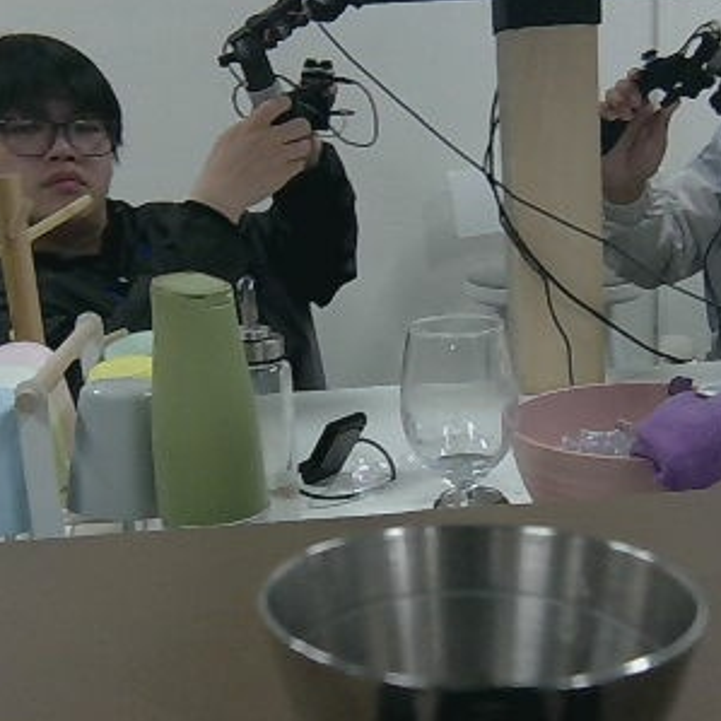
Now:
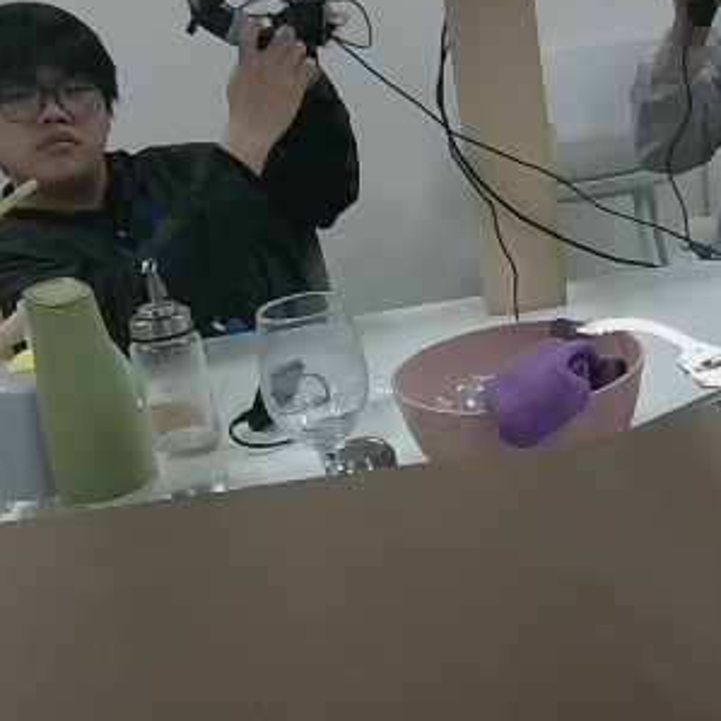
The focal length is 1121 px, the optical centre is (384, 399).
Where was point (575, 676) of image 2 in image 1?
out of view
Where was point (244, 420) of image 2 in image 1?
[297, 471]
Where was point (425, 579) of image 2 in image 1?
hidden
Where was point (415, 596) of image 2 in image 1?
hidden
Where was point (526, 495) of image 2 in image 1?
out of view
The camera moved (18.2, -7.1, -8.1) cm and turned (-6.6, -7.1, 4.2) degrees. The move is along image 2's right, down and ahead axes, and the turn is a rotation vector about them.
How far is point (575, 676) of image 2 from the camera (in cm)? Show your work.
Match in image 1: out of view, so can't triangulate
Estimated depth ≈ 48.8 cm
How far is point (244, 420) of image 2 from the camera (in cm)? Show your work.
Match in image 1: (297, 471)
Lens distortion: small
Without the rotation = (297, 471) rotated by (6.6, 7.1, -4.2) degrees = (437, 343)
Disparity in x = 437 - 244 = 193 px
Pixels from centre = 437 - 384 = 53 px
Depth = (focal length · move right - pixels from centre · move ahead) / disparity = (1121 · 18.2 - 53 · (-8.1)) / 193 = (20402.2 - (-429.3)) / 193 = 20831.5 / 193 = 107.9 cm
